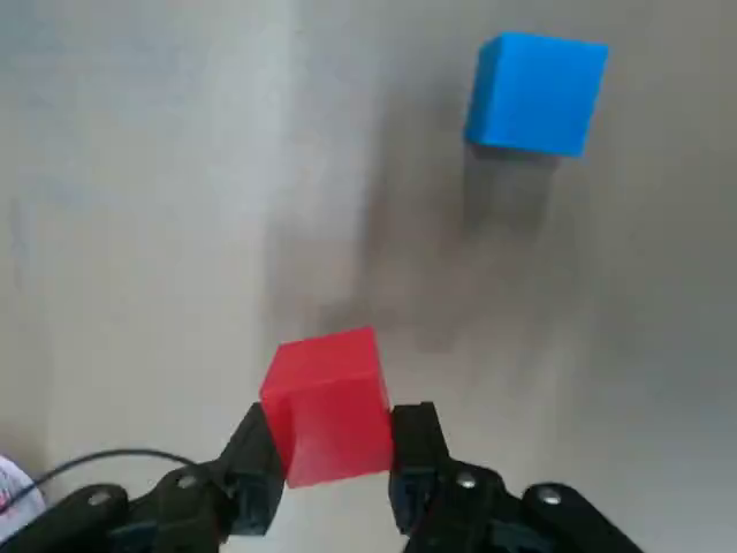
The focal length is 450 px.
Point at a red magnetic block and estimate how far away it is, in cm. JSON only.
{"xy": [324, 391], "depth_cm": 11.8}
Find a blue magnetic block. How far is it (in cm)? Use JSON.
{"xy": [536, 89], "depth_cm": 14.6}
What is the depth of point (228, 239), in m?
0.201
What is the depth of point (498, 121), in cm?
15.0
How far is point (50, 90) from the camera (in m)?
0.182
